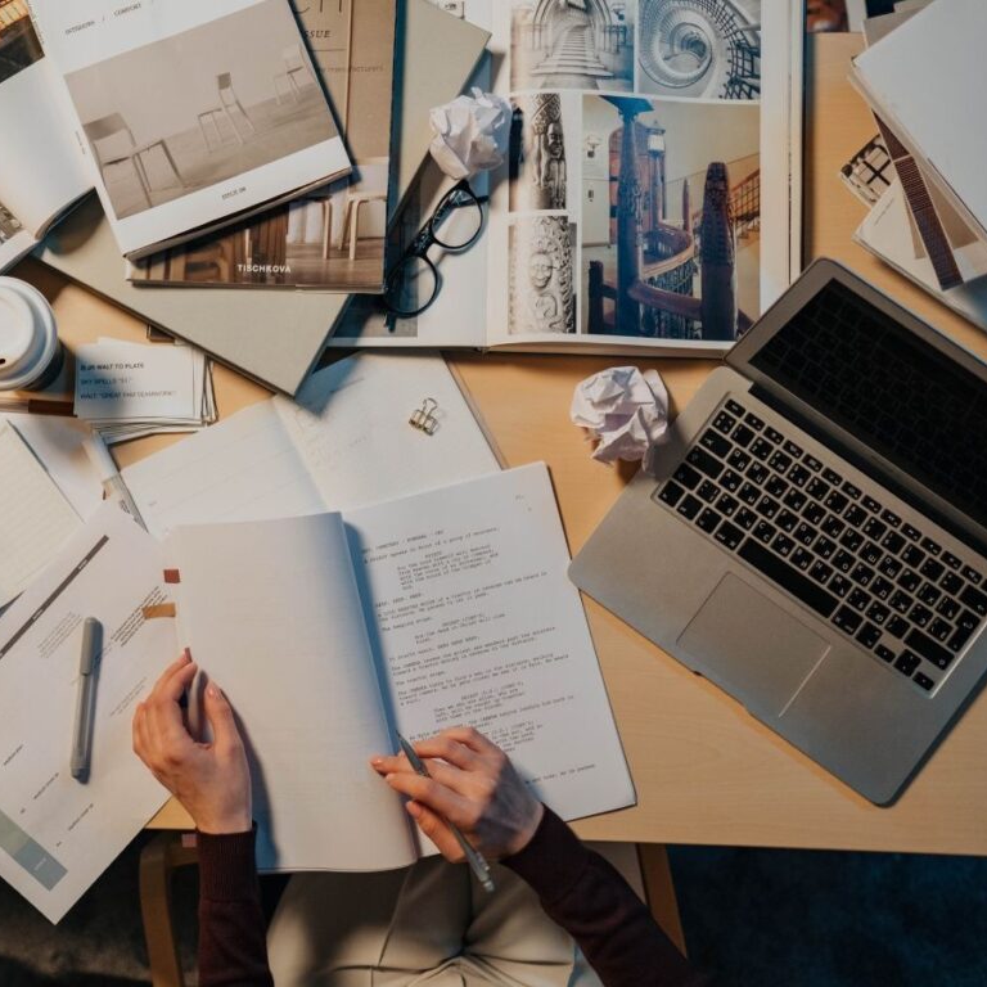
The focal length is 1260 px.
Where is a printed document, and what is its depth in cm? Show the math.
Position in the image: (400, 658)
Opposite edges: (198, 658), (593, 658)
Size in the image = 593 − 198 = 395 px
Physical size ≈ 32.1 cm
Distance = focal length × physical size ÷ size in the image = 1260 × 32.1 ÷ 395 = 102.4 cm
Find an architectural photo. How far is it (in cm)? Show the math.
Position in the image: (671, 217)
Opposite edges: (666, 102), (676, 338)
Size in the image = √((676 − 666)² + (338 − 102)²) = 236 px
Physical size ≈ 19.8 cm
Distance = focal length × physical size ÷ size in the image = 1260 × 19.8 ÷ 236 = 105.7 cm
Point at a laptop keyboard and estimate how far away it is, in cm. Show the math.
Position in the image: (832, 544)
Opposite edges: (692, 446), (968, 641)
Size in the image = √((968 − 692)² + (641 − 446)²) = 338 px
Physical size ≈ 27.4 cm
Distance = focal length × physical size ÷ size in the image = 1260 × 27.4 ÷ 338 = 102.1 cm
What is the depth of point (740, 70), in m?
1.074
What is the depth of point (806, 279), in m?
1.040
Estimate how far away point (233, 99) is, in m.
1.019
